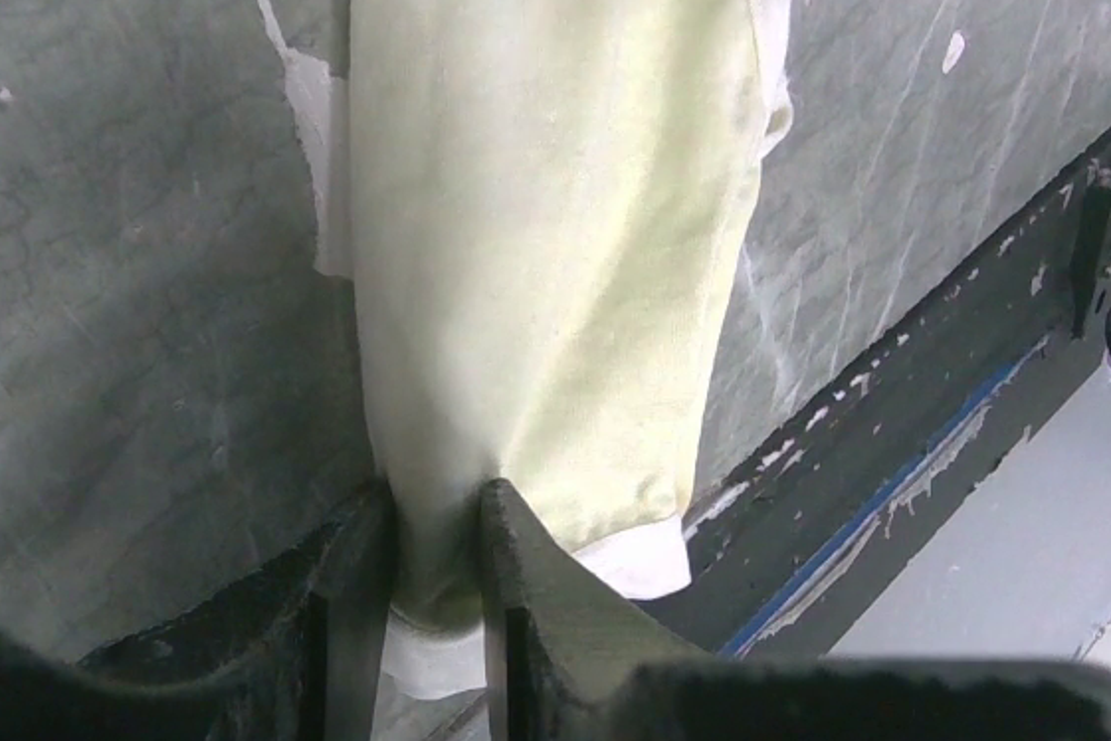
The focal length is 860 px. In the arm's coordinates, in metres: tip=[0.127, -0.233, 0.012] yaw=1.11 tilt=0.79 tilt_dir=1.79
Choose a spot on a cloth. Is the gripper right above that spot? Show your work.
Cloth: at (573, 105)
Going straight down, the gripper lands at: (428, 489)
Error right in the image: about 0.023 m
Error up in the image: about 0.063 m
Image right, in the arm's axes = (cos(yaw), sin(yaw)) = (cos(1.11), sin(1.11)) = (0.445, 0.896)
Image up, in the arm's axes = (-sin(yaw), cos(yaw)) = (-0.896, 0.445)
Move = error right * image right + error up * image up = 0.023 * (0.445, 0.896) + 0.063 * (-0.896, 0.445) = (-0.046, 0.049) m
Goal = tip + move = (0.127, -0.233) + (-0.046, 0.049) = (0.081, -0.184) m
Distance to move = sqrt((-0.046)^2 + 0.049^2) = 0.067 m
Lined up (within 0.02 m)? 0.067 >= 0.02, so no
